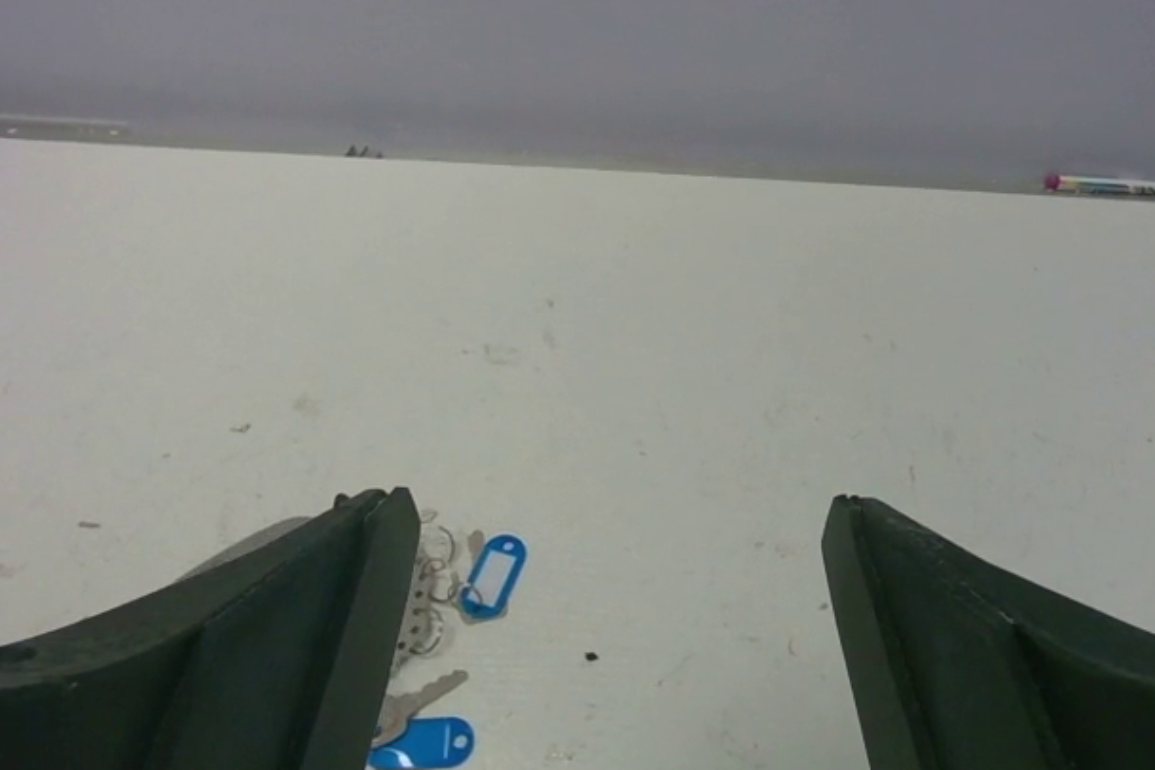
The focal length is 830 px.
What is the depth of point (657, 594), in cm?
41.7
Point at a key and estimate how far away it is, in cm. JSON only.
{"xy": [442, 687], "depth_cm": 38.6}
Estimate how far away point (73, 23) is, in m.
0.659
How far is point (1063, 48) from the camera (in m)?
0.591
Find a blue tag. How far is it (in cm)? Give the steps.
Pixel: (482, 602)
Edge pixels: (474, 619), (513, 537)
Apparent size = sqrt((513 - 474)^2 + (619 - 537)^2) = 91 px
True size: about 4.8 cm
Distance = focal length * true size / apparent size = 830 * 4.8 / 91 = 43.8 cm
